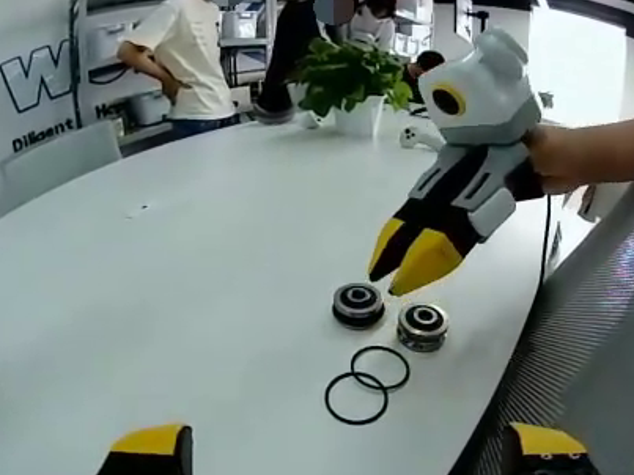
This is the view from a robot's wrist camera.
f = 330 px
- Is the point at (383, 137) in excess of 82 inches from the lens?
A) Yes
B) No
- B) No
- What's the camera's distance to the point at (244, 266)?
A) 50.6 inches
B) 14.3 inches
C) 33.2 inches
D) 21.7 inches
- B) 14.3 inches
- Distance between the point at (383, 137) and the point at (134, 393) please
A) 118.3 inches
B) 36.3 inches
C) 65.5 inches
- B) 36.3 inches
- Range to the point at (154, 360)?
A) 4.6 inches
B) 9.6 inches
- B) 9.6 inches
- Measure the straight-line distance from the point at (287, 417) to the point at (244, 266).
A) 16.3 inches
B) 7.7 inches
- B) 7.7 inches
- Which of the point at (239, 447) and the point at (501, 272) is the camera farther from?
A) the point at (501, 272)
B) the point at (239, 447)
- A) the point at (501, 272)
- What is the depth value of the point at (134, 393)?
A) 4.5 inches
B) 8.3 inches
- B) 8.3 inches
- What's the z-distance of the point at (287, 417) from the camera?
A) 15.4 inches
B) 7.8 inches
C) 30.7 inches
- B) 7.8 inches
